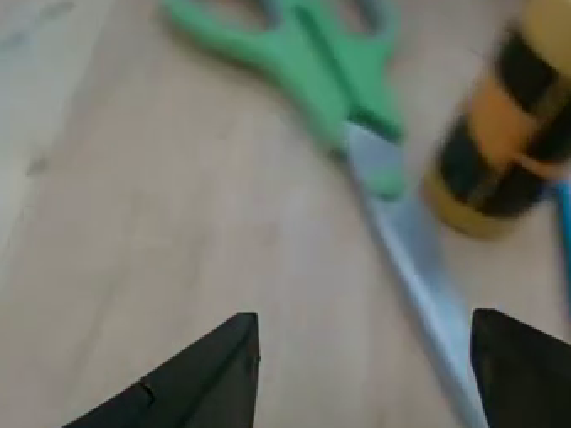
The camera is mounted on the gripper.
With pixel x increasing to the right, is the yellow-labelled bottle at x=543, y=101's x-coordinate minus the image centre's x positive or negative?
Positive.
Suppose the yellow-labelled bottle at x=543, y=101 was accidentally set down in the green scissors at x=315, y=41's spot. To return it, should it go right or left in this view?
Right.
